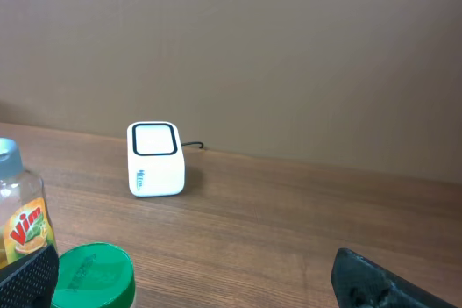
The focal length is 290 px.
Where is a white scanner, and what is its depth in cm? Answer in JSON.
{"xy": [156, 159], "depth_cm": 44.7}
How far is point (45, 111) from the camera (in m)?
0.695
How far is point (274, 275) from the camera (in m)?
0.330
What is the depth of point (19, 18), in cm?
61.3
